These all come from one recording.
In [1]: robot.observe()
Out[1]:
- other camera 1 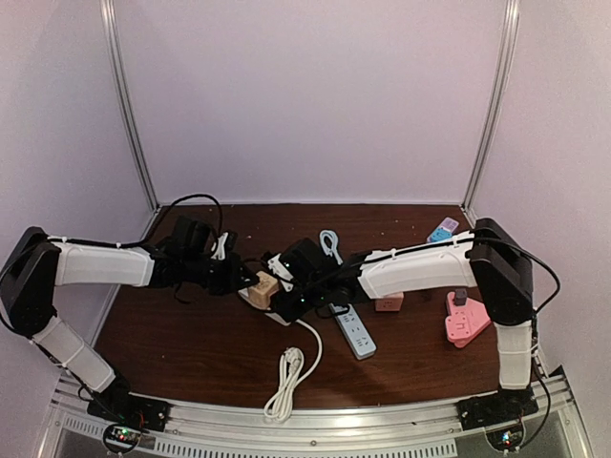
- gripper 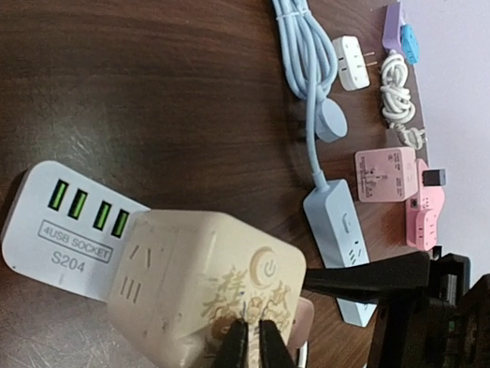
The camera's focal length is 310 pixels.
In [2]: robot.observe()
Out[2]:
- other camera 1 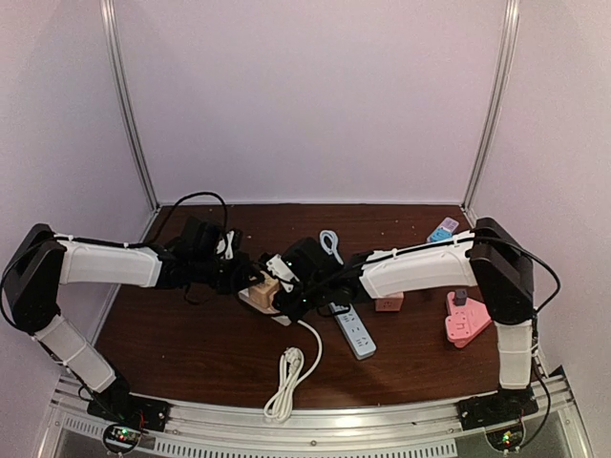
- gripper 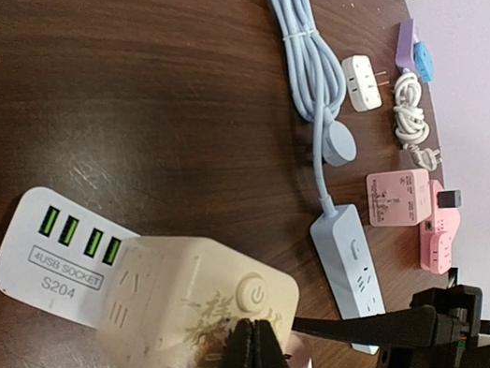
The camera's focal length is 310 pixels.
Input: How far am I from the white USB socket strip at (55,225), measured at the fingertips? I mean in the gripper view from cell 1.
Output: 8.8 cm
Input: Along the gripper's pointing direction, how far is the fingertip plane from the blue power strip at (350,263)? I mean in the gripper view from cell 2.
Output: 13.8 cm
